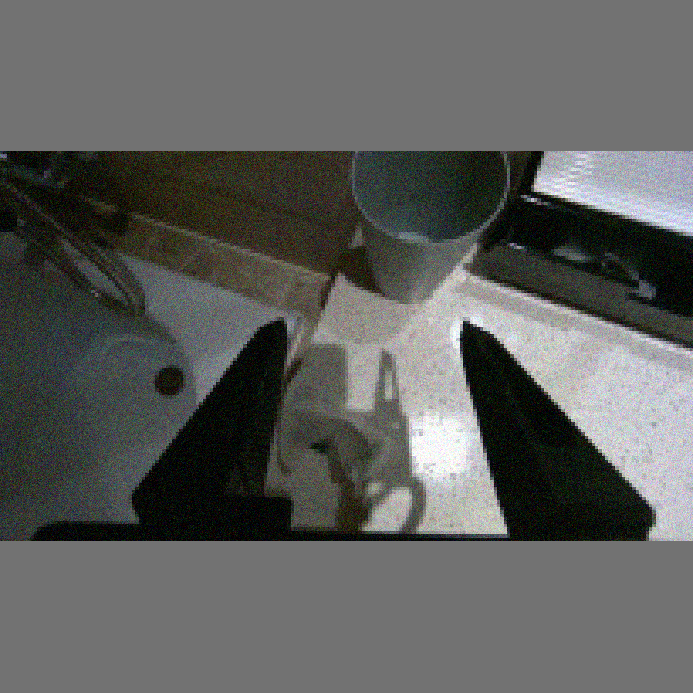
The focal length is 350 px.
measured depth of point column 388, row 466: 249 millimetres
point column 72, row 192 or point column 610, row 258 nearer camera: point column 610, row 258
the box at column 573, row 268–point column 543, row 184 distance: 54 millimetres
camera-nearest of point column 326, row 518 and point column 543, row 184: point column 543, row 184
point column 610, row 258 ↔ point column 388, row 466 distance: 199 millimetres
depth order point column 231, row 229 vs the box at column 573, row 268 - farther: point column 231, row 229
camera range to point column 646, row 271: 211 millimetres
